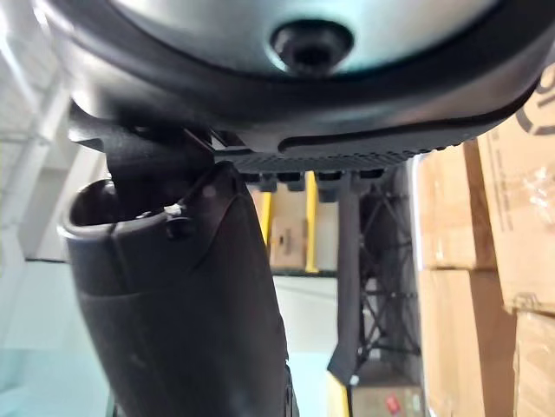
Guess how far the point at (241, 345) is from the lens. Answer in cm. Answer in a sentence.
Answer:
The z-distance from the camera to the point at (241, 345) is 6.6 cm.
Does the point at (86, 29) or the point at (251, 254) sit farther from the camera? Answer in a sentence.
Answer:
Comparing the point at (86, 29) with the point at (251, 254), the object at greater depth is the point at (251, 254).
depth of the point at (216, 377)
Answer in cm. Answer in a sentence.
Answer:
From the viewpoint of this photo, the point at (216, 377) is 6.3 cm away.
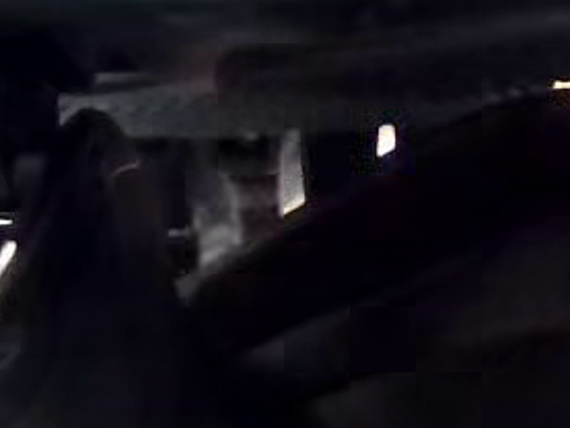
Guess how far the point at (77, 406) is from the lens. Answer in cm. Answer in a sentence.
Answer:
The z-distance from the camera to the point at (77, 406) is 6.4 cm.
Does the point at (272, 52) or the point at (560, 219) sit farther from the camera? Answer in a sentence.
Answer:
Comparing the point at (272, 52) with the point at (560, 219), the object at greater depth is the point at (560, 219).
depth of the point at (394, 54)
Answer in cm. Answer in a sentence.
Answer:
From the viewpoint of this photo, the point at (394, 54) is 6.8 cm away.
